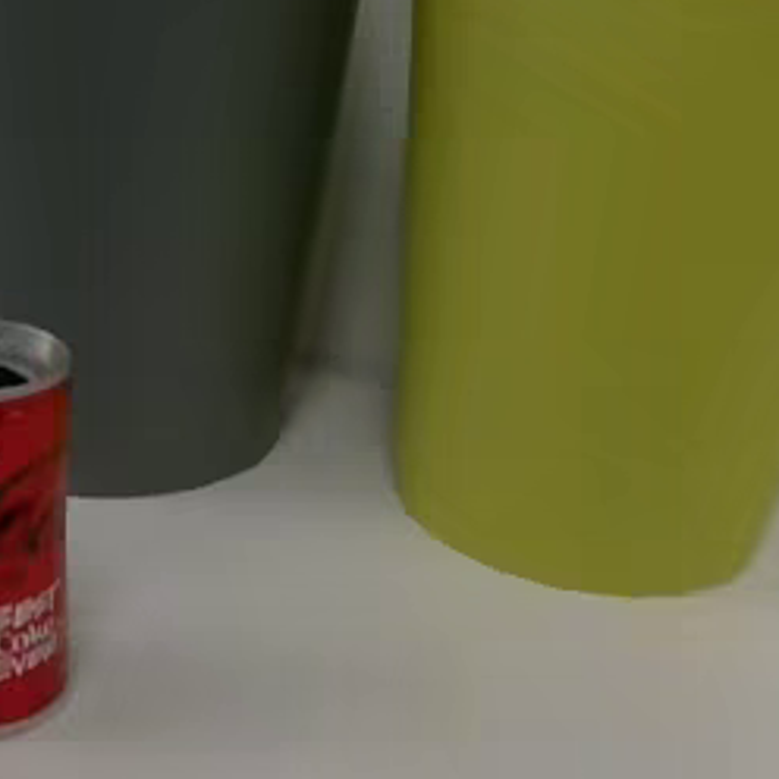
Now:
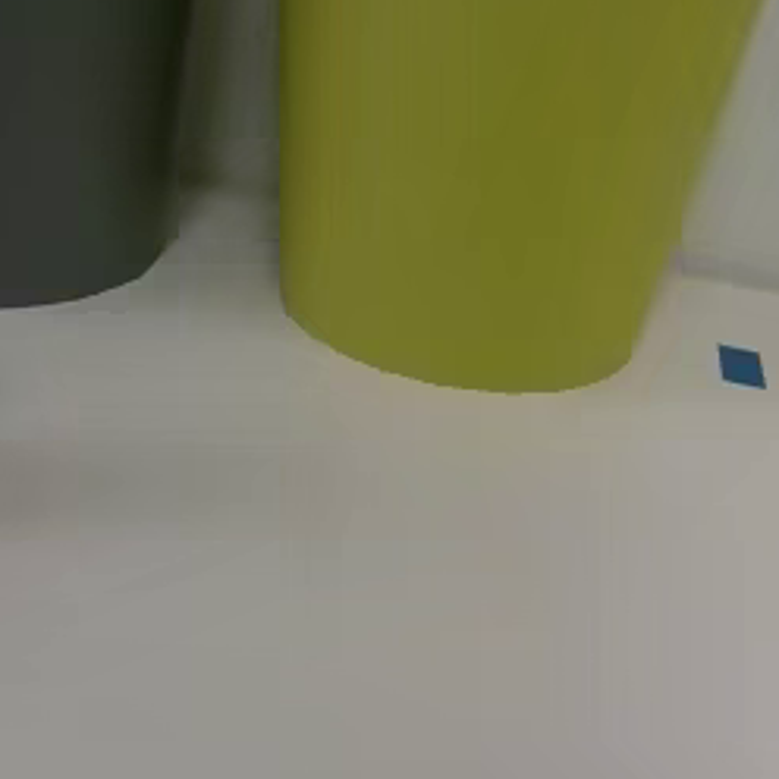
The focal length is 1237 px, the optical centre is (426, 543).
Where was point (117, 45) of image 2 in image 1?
[247, 249]
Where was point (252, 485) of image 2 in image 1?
[364, 695]
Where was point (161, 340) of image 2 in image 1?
[276, 534]
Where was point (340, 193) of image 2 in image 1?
[461, 394]
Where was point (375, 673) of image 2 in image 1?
out of view
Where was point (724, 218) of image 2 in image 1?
out of view
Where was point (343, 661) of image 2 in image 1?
out of view
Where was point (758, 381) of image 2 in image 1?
out of view
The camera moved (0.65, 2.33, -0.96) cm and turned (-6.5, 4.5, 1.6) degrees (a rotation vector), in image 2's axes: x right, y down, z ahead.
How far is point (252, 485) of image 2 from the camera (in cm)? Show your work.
Same point in image 1: (364, 695)
Lens distortion: small
Corrected for the turn = (364, 695) rotated by (6.5, -4.5, -1.6) degrees = (269, 557)
Disparity in y = 557 − 485 = 72 px
Pixels from centre = 557 − 543 = 14 px
Depth = (focal length × move down − pixels from centre × move ahead) / disparity = (1237 × 2.33 − 14 × (-0.96)) / 72 = (2882.21 − (-13.44)) / 72 = 2895.65 / 72 = 40.2 cm
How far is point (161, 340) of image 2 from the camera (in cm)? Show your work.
Same point in image 1: (276, 534)
Lens distortion: small
Corrected for the turn = (276, 534) rotated by (6.5, -4.5, -1.6) degrees = (173, 398)
Disparity in y = 398 − 340 = 58 px
Pixels from centre = 398 − 543 = -145 px
Depth = (focal length × move down − pixels from centre × move ahead) / disparity = (1237 × 2.33 − (-145) × (-0.96)) / 58 = (2882.21 − 139.2) / 58 = 2743.01 / 58 = 47.3 cm
